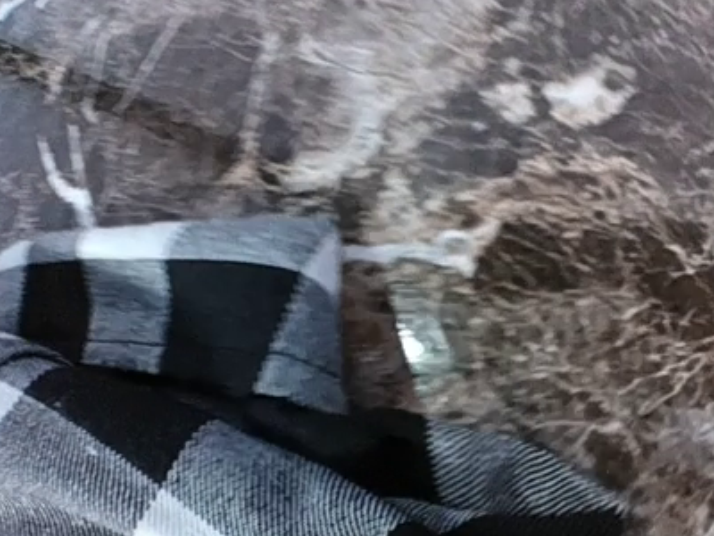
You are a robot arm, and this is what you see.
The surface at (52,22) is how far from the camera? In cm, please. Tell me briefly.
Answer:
23.0 centimetres.
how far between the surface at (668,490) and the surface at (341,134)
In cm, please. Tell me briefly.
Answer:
I get 9.6 centimetres.
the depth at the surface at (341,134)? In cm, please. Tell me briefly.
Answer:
13.2 centimetres or so.
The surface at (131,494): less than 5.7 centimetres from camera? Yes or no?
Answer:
no
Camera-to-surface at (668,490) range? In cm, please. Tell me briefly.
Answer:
Approximately 8.4 centimetres.
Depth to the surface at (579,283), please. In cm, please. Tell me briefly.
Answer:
Looks like 9.9 centimetres.
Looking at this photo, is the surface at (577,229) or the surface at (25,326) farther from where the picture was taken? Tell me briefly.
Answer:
It's the surface at (25,326).
